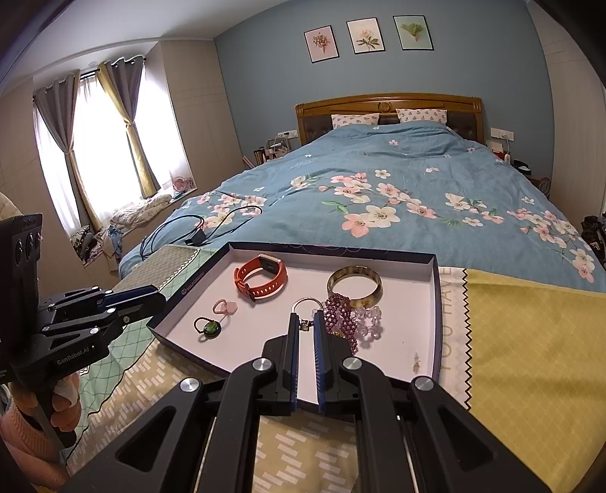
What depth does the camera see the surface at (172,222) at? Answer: Roughly 3 feet
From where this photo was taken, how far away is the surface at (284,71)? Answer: Roughly 6 feet
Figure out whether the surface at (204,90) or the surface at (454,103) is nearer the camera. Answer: The surface at (454,103)
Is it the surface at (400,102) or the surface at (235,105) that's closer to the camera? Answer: The surface at (400,102)
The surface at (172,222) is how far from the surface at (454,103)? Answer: Roughly 7 feet
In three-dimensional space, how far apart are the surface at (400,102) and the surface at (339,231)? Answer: Roughly 6 feet
